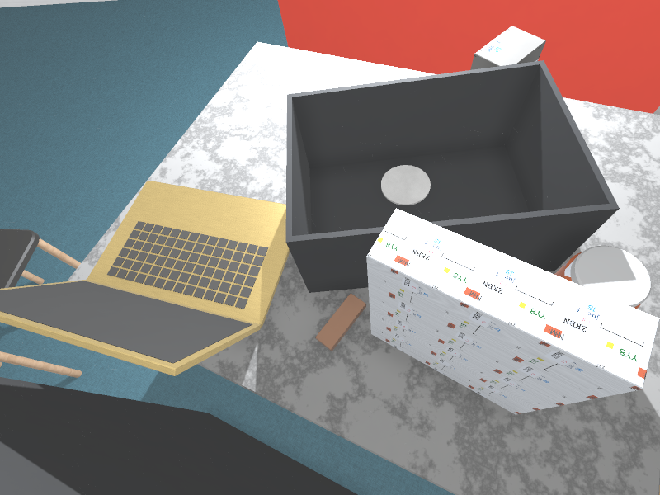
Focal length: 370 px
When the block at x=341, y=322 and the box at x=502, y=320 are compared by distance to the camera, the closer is the box.
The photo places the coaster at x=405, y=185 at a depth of 65.6 cm.
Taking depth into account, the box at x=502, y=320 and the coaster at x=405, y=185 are 41.4 cm apart.
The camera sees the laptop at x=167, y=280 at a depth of 61.4 cm.
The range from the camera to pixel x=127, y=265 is 63.8 cm.
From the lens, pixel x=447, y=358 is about 43.5 cm away.
